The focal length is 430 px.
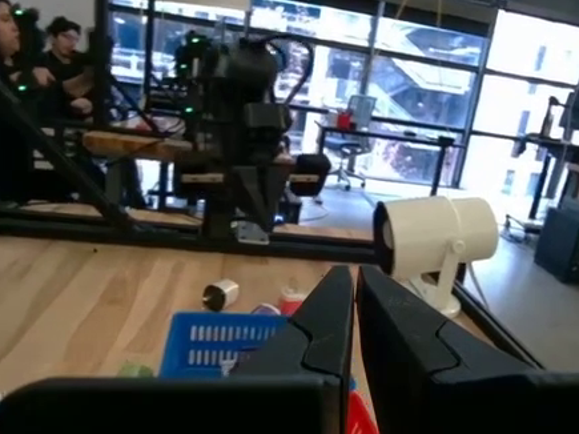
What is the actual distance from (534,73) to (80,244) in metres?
4.750

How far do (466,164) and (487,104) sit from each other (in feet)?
2.098

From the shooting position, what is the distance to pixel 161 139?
5.619 ft

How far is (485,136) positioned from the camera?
172.04 inches

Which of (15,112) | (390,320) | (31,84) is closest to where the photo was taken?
(390,320)

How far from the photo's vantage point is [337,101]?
14.038 feet

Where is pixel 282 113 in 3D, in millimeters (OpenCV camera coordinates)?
(-7, -117, 494)

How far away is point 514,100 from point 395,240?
448.8 cm

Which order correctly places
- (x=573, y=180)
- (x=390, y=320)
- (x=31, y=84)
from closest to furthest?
1. (x=390, y=320)
2. (x=31, y=84)
3. (x=573, y=180)

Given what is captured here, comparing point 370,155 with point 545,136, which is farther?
point 370,155

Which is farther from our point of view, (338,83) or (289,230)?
(338,83)

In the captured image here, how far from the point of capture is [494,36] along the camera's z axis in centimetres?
412.7

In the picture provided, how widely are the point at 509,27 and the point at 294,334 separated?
4.953 m

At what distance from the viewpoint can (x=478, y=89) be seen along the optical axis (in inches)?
167.00

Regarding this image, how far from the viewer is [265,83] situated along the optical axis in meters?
0.514

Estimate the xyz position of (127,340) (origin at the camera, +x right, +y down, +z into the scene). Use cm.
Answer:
(-16.9, 12.9, 46.7)

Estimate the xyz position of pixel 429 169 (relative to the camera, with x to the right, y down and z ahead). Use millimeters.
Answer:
(1438, -485, 4372)

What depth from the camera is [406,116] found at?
4.320 metres

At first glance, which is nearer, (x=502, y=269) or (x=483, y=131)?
(x=502, y=269)

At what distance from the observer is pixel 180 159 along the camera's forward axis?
0.489 m

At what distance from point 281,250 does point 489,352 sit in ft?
2.205

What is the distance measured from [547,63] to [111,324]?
4933 millimetres

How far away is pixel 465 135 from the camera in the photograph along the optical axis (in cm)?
436.9
